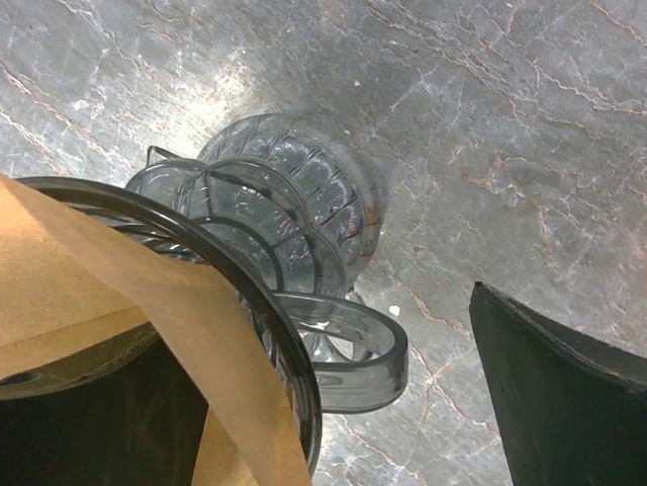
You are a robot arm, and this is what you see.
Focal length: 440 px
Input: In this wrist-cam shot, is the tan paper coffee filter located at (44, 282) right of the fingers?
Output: No
